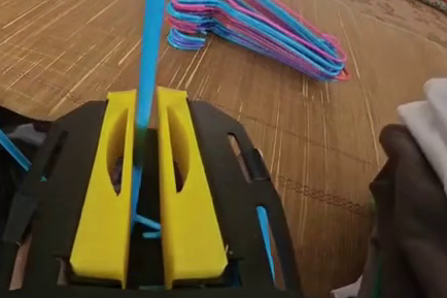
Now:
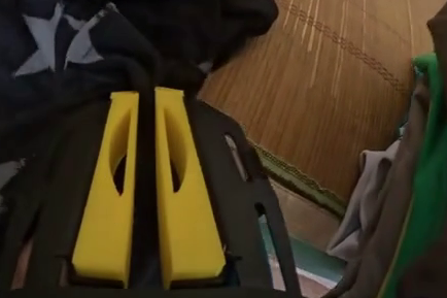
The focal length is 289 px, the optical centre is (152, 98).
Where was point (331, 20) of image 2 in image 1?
[293, 170]
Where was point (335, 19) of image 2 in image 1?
[297, 167]
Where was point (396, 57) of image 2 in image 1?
[359, 185]
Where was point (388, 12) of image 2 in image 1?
[350, 139]
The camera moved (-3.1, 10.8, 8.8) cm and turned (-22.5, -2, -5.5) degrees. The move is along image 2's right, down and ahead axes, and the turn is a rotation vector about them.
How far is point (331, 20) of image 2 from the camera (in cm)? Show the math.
Same point in image 1: (293, 170)
Lens distortion: too large to triangulate
Estimated depth ≈ 49.1 cm
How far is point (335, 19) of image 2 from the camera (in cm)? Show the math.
Same point in image 1: (297, 167)
Lens distortion: too large to triangulate
Estimated depth ≈ 49.5 cm
